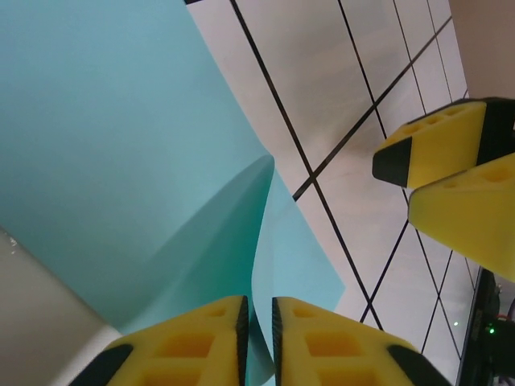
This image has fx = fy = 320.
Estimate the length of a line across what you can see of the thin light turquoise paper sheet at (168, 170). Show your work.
True span ≈ 9.4 cm
Edge pixels: (30, 250), (248, 125)
Span in the image = √((248 - 30)² + (250 - 125)²) = 251 px
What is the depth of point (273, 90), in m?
0.157
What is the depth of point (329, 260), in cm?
18.2
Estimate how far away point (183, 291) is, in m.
0.116
